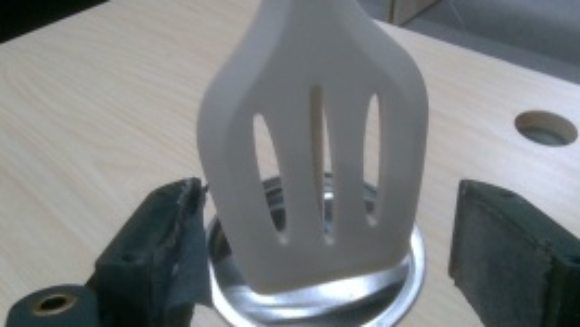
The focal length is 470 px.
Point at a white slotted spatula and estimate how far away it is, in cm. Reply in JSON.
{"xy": [314, 59], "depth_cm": 13.8}
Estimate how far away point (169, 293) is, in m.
0.08
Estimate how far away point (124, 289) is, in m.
0.07
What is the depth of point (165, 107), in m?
0.45
